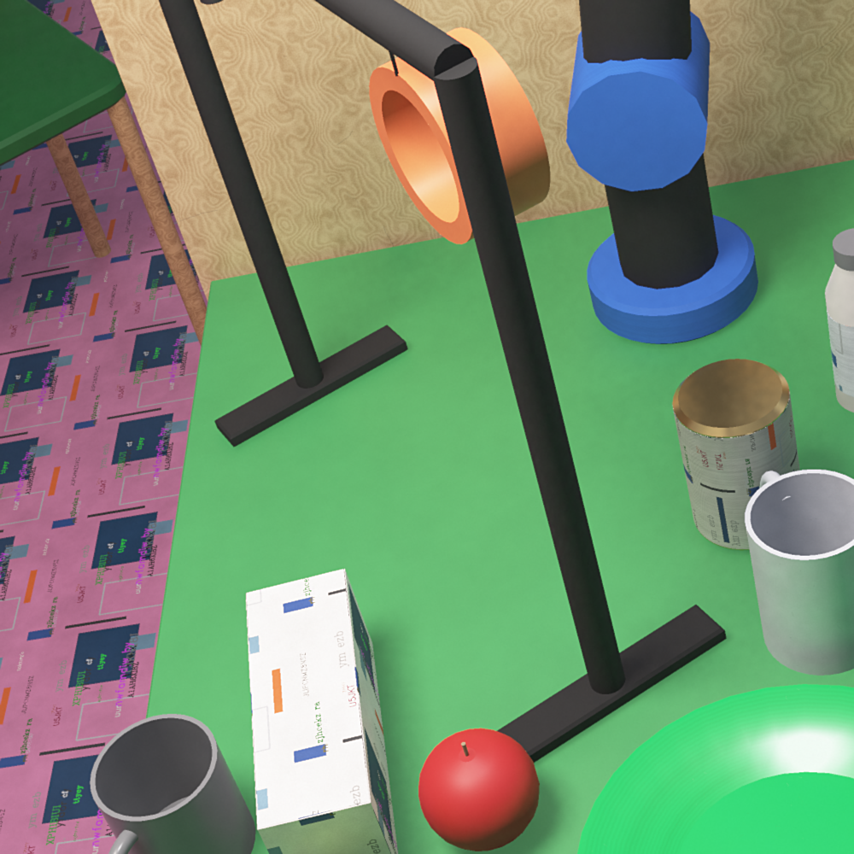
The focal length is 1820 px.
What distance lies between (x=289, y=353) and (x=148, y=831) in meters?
0.456

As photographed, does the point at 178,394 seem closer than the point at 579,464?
No

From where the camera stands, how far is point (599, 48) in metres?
1.252

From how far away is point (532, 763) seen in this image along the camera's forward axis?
1065 millimetres

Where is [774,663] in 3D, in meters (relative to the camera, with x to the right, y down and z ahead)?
(0.215, 0.147, 1.130)

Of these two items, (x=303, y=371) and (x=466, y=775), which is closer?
(x=466, y=775)

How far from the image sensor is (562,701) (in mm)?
1130

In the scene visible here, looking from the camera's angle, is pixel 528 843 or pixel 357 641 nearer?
pixel 528 843

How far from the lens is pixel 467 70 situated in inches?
33.27

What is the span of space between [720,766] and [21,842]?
1176 mm

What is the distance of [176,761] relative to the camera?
1130 mm

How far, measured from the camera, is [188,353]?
104.25 inches

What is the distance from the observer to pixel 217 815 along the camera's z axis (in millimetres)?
1073

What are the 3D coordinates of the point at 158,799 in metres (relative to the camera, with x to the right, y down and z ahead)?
(-0.168, 0.233, 1.143)

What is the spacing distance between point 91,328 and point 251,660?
169.5 cm

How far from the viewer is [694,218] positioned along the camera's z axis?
1342 mm

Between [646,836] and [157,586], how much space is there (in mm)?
1333
